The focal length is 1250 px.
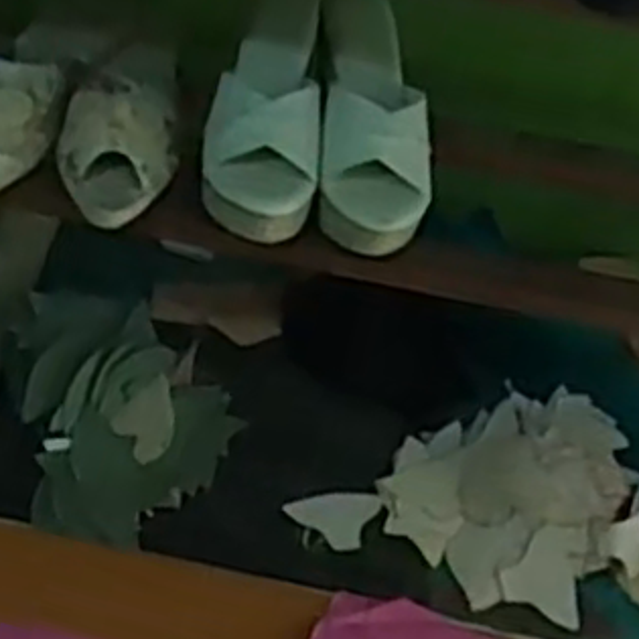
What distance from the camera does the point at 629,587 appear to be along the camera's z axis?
3.518ft

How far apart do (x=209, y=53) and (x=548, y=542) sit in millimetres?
486

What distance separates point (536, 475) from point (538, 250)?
0.308 metres

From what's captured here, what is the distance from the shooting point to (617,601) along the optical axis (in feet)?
3.463

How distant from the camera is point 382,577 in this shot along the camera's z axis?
3.394 ft

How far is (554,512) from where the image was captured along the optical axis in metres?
1.046

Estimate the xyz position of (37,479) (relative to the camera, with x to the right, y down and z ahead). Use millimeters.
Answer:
(-233, 132, 1011)

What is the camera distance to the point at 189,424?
1.074 meters

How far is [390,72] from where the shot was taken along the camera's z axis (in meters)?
0.986

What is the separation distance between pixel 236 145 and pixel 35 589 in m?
0.347

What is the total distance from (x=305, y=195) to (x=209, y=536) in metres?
0.299

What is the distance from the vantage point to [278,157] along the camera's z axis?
0.914 metres

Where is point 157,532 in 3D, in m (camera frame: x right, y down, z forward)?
(-0.133, 0.175, 1.010)

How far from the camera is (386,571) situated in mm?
1038

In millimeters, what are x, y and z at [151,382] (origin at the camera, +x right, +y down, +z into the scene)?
(-143, 53, 1056)

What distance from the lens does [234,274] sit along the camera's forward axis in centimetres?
124.4

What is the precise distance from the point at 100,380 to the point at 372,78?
0.322 meters

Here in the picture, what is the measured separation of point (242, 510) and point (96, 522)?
4.86 inches
